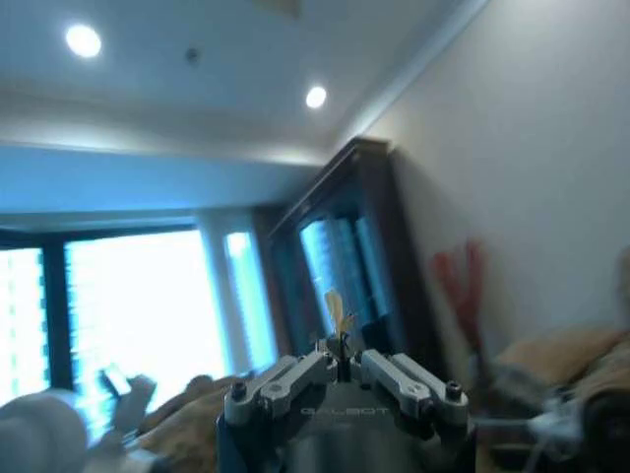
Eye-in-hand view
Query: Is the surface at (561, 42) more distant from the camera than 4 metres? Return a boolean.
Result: false
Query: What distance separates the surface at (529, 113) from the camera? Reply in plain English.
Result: Its depth is about 1.74 metres.
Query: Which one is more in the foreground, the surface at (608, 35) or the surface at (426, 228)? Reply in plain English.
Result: The closer one is the surface at (608, 35).
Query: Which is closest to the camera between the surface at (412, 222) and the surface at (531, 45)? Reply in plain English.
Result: It looks like the surface at (531, 45) is nearer.
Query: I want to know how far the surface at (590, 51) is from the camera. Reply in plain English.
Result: Depth: 1.53 metres.
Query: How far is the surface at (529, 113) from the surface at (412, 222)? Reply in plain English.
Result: About 0.88 metres, straight-line.
